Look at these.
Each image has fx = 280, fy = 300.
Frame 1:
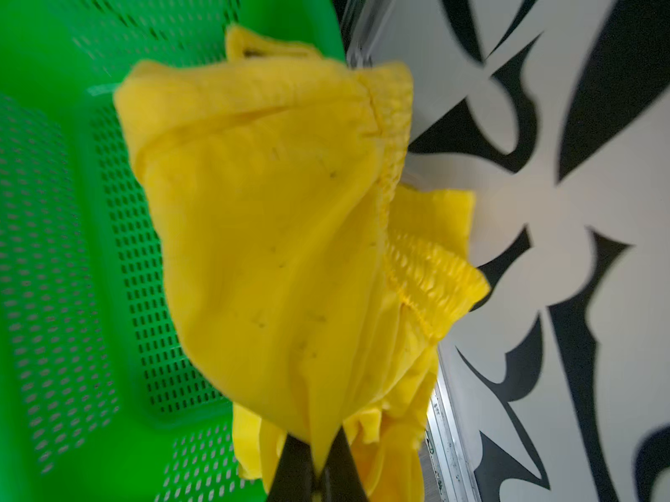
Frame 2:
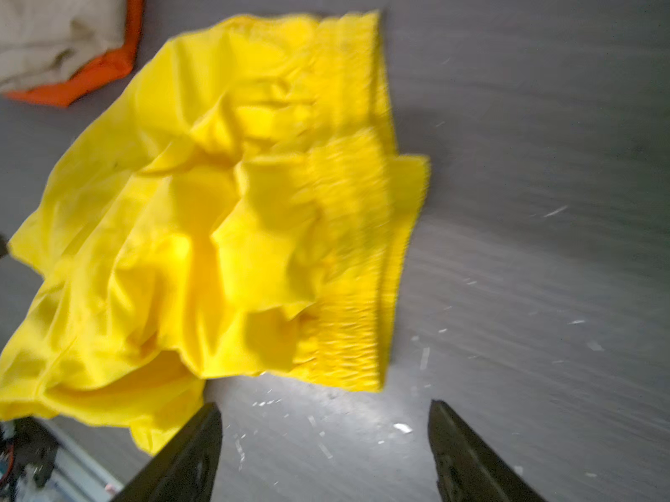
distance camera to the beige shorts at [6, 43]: 29.9 cm
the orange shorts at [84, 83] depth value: 32.9 cm
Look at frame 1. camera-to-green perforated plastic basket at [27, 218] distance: 17.9 cm
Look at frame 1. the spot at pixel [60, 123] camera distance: 22.0 cm
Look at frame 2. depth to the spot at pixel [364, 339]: 21.4 cm
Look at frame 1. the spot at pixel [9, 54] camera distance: 18.1 cm
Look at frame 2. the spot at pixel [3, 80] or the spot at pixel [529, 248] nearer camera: The spot at pixel [529, 248]
